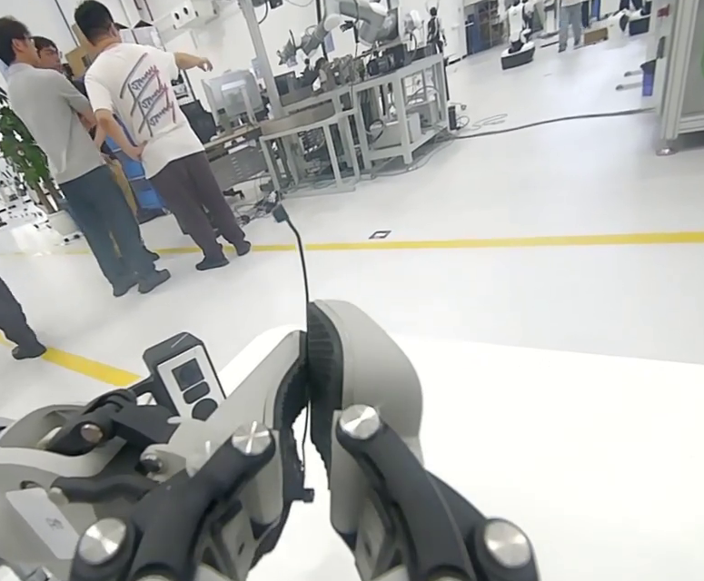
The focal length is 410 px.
more distant of the spot at (314, 69) / the spot at (567, 5) - the spot at (567, 5)
the spot at (398, 115) behind the spot at (185, 554) (depth) - 12.3 feet
the spot at (60, 12) camera range - 14.4 feet
the spot at (108, 288) z-depth - 10.7 feet
